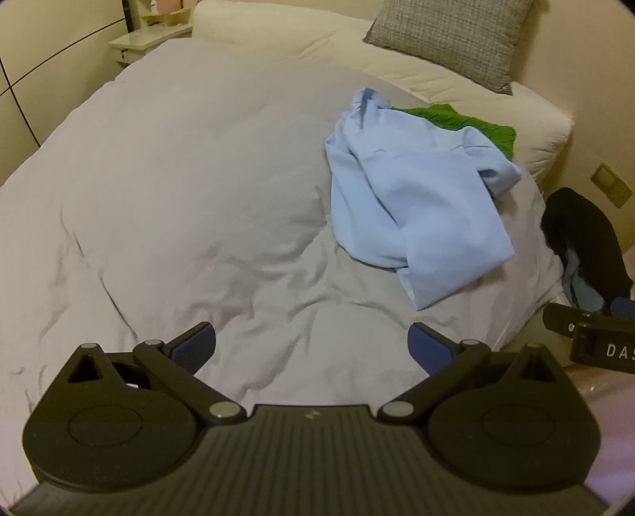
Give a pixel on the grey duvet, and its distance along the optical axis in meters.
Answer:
[178,190], 0.490 meters

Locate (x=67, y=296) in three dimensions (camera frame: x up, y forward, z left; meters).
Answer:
(-0.078, 0.421, 0.484)

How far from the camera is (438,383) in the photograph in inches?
2.78

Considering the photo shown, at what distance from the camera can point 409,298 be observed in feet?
1.500

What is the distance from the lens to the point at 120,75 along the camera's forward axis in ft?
2.441

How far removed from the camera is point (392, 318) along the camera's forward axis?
45.7 centimetres

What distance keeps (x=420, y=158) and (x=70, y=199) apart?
2.448 feet

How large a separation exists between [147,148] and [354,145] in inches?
17.21

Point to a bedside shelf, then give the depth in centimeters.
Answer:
[146, 38], 100.1 centimeters

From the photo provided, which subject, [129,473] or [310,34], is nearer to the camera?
[129,473]

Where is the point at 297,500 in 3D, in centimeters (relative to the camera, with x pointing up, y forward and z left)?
(-4.0, 3.6, 0.3)

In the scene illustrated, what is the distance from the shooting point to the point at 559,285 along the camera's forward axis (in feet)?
1.667

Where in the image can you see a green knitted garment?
(468,120)

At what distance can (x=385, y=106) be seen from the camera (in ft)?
1.889

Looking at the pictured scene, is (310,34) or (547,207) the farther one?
(310,34)

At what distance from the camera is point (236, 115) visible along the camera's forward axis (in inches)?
23.22

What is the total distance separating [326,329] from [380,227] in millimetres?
182

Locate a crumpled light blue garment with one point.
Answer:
(412,198)

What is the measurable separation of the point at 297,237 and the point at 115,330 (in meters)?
0.361

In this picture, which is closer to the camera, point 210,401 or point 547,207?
point 210,401

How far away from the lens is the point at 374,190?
45.3cm

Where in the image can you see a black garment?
[587, 237]
